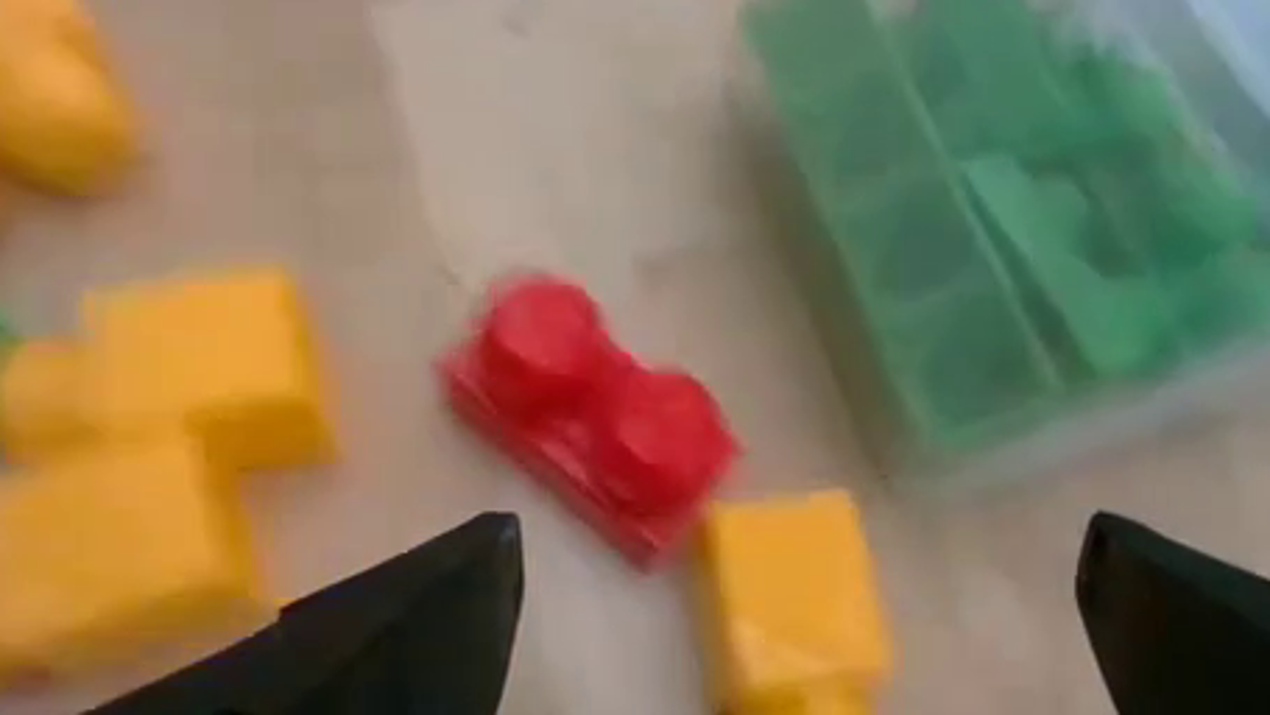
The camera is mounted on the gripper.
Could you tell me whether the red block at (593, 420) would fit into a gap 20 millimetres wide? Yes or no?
No
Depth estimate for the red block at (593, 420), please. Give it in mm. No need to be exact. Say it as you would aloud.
One hundred seventy-nine millimetres
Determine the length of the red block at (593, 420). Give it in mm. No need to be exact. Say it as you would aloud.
Fifty-five millimetres
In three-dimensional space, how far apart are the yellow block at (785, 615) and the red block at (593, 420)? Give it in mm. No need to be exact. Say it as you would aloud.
Fifty-three millimetres
